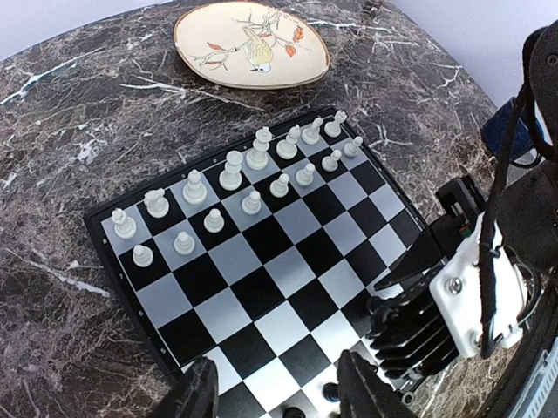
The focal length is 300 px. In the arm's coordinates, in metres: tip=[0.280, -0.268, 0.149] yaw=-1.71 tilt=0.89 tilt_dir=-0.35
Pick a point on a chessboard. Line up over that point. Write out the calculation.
Chessboard: pixel (262, 292)
Going straight down, the gripper lands at: (237, 355)
Offset right in the image ≈ 0.018 m
Offset up in the image ≈ 0.049 m
Image right, in the arm's axes = (cos(yaw), sin(yaw)) = (cos(-1.71), sin(-1.71)) = (-0.139, -0.990)
Image up, in the arm's axes = (-sin(yaw), cos(yaw)) = (0.990, -0.139)
Move = offset right * image right + offset up * image up = 0.018 * (-0.139, -0.990) + 0.049 * (0.990, -0.139) = (0.046, -0.025) m
New position = tip + move = (0.280, -0.268) + (0.046, -0.025) = (0.326, -0.293) m
Distance to move = sqrt(0.046^2 + (-0.025)^2) = 0.052 m
Lined up to begin with (within 0.02 m)? 0.052 >= 0.02, so no
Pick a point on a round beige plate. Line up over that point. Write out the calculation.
Round beige plate: pixel (239, 43)
Going straight down, the gripper lands at: (237, 355)
Offset right in the image ≈ -0.015 m
Offset up in the image ≈ 0.350 m
Image right, in the arm's axes = (cos(yaw), sin(yaw)) = (cos(-1.71), sin(-1.71)) = (-0.139, -0.990)
Image up, in the arm's axes = (-sin(yaw), cos(yaw)) = (0.990, -0.139)
Move = offset right * image right + offset up * image up = -0.015 * (-0.139, -0.990) + 0.350 * (0.990, -0.139) = (0.349, -0.034) m
New position = tip + move = (0.280, -0.268) + (0.349, -0.034) = (0.629, -0.302) m
Distance to move = sqrt(0.349^2 + (-0.034)^2) = 0.351 m
Lined up to begin with (within 0.02 m)? 0.351 >= 0.02, so no
